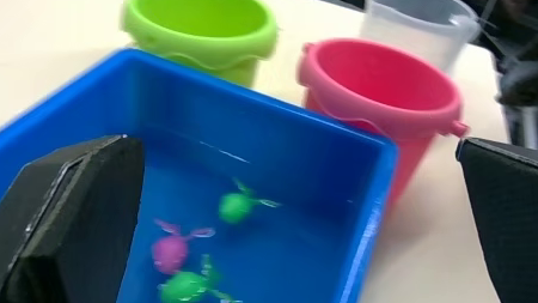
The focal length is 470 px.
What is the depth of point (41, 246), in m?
0.059
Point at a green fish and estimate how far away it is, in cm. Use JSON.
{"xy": [237, 205], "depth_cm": 30.7}
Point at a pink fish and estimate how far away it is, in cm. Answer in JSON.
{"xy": [169, 250], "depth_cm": 26.7}
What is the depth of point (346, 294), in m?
0.205
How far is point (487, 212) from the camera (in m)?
0.089
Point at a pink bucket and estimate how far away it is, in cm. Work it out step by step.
Pixel: (393, 79)
Edge pixels: (333, 39), (426, 152)
Size in the image = √((426 - 333)² + (152 - 39)²) = 146 px
Real size ≈ 11.1 cm
Distance = focal length · real size / size in the image = 470 · 11.1 / 146 = 35.7 cm
